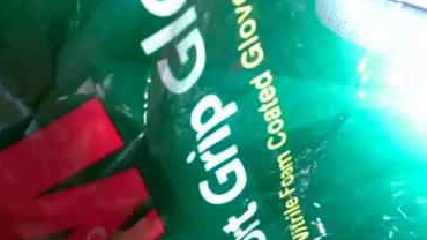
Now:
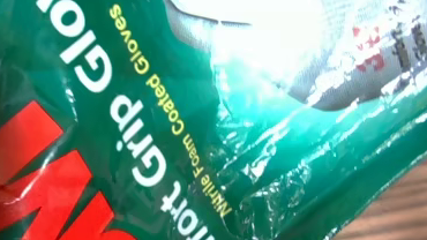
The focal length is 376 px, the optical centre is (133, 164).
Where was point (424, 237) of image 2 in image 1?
out of view
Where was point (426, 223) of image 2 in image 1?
out of view
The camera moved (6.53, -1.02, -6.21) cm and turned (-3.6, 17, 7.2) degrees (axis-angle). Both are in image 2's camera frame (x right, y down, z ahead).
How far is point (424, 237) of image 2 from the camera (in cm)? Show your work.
In image 1: out of view, so can't triangulate
Depth: about 15.8 cm
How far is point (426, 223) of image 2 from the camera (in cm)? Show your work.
In image 1: out of view, so can't triangulate
Depth: about 15.7 cm
